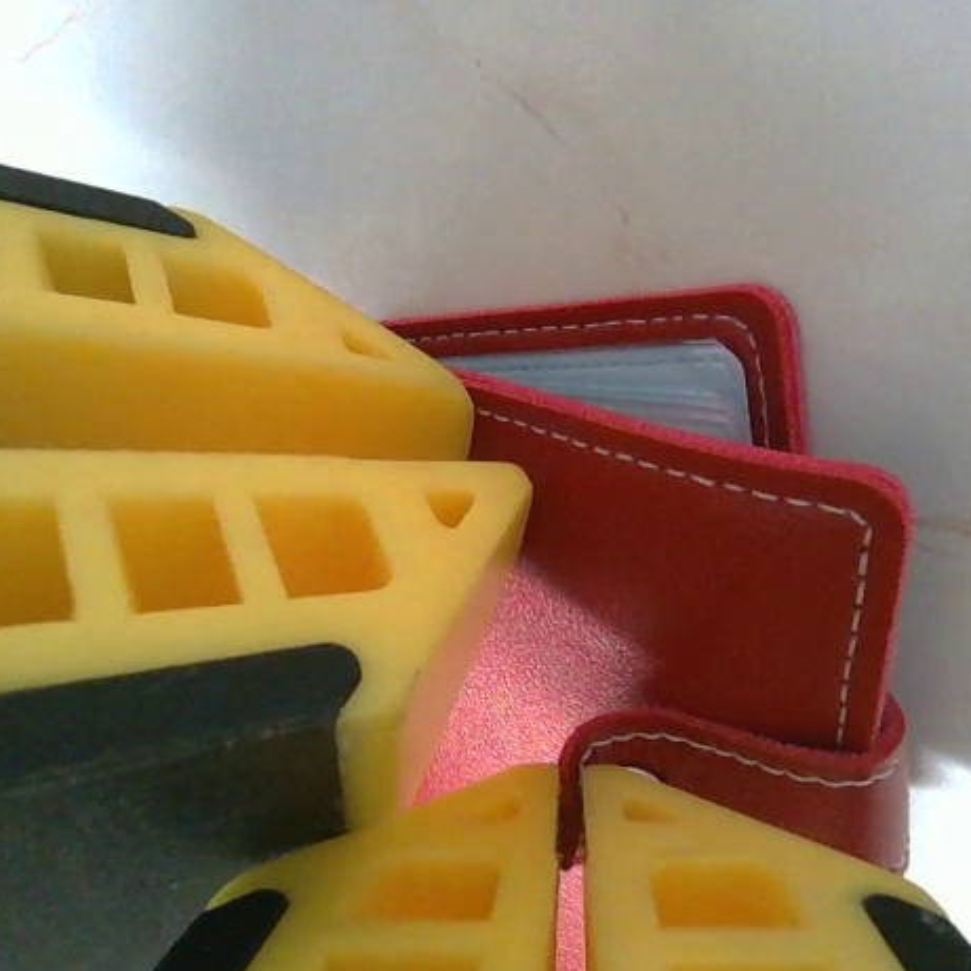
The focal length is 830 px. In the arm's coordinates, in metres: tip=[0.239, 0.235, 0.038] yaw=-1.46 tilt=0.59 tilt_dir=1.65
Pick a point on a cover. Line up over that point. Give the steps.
Cover: at (734, 548)
Where the gripper would land: (623, 743)
Error right in the image ~ 0.012 m
Error up in the image ~ 0.032 m
Image right, in the arm's axes = (cos(yaw), sin(yaw)) = (cos(-1.46), sin(-1.46)) = (0.111, -0.994)
Image up, in the arm's axes = (-sin(yaw), cos(yaw)) = (0.994, 0.111)
Move = error right * image right + error up * image up = 0.012 * (0.111, -0.994) + 0.032 * (0.994, 0.111) = (0.033, -0.008) m
New position = tip + move = (0.239, 0.235) + (0.033, -0.008) = (0.272, 0.227) m
Distance to move = sqrt(0.033**2 + (-0.008)**2) = 0.034 m
Lined up to begin with (within 0.02 m)? 0.034 >= 0.02, so no
